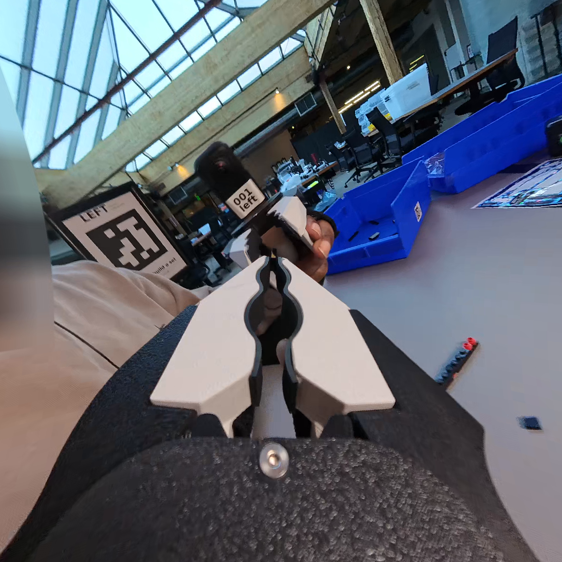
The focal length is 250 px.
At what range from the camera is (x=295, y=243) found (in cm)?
26.7

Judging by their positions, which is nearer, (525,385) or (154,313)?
(525,385)

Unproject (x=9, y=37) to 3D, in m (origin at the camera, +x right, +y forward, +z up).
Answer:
(-4.011, 3.657, 3.599)

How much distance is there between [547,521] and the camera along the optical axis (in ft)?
0.468

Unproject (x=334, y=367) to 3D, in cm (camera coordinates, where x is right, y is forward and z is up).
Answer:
(1.5, 7.3, -2.5)

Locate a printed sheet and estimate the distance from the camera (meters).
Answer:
(536,189), 0.411 meters

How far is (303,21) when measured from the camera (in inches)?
160.81

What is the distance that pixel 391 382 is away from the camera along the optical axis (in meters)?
0.069

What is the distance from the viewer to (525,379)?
0.205 m

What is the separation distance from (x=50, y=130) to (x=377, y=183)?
6.700 m

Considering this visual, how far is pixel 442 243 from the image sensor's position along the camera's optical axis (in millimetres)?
433

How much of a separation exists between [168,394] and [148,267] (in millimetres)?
764

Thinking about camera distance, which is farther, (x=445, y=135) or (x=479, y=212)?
(x=445, y=135)

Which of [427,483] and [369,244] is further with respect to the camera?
[369,244]

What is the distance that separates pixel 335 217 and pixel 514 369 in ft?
1.695

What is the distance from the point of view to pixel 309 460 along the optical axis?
0.163 feet

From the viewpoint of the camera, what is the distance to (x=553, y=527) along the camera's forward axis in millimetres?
140

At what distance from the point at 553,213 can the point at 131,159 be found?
598.1 cm
